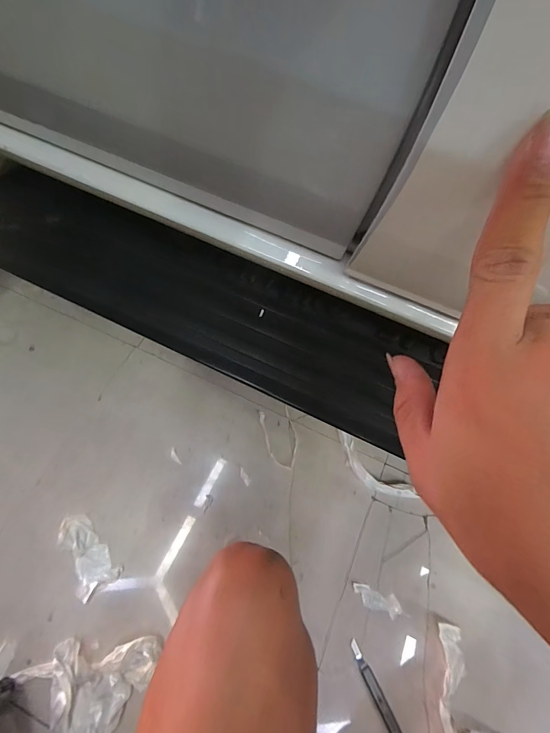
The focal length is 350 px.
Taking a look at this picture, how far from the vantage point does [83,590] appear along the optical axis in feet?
2.005

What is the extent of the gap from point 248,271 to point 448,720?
0.742 metres

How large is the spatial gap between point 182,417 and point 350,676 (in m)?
0.541

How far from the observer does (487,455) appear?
11.9 cm

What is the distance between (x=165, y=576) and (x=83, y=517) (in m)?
0.191

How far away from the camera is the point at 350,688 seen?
57.2 cm

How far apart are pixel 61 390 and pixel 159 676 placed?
612 millimetres

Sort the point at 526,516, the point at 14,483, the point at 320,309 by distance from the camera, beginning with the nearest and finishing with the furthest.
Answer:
1. the point at 526,516
2. the point at 320,309
3. the point at 14,483

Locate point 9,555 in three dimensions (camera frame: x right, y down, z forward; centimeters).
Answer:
(-48.2, 34.4, 64.2)

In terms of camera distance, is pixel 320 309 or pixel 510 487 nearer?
pixel 510 487

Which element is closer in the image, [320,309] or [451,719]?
[320,309]

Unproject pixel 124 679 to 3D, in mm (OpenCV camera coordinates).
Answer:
(-237, 495, 558)

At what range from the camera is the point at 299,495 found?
0.698m

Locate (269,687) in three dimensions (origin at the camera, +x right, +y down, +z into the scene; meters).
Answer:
(-0.005, 0.302, 0.332)

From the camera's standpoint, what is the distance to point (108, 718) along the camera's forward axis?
0.538 meters

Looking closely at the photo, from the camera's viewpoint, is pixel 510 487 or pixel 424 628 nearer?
pixel 510 487

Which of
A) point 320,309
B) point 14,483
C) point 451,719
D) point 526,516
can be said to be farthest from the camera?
point 14,483

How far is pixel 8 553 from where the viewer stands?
64.4cm

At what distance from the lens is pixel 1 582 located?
623 mm

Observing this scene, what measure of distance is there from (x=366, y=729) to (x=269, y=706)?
1.207ft

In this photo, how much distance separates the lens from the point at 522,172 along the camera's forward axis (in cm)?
12.0

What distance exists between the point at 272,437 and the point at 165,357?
12.08 inches

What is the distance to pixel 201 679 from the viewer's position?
1.089 ft
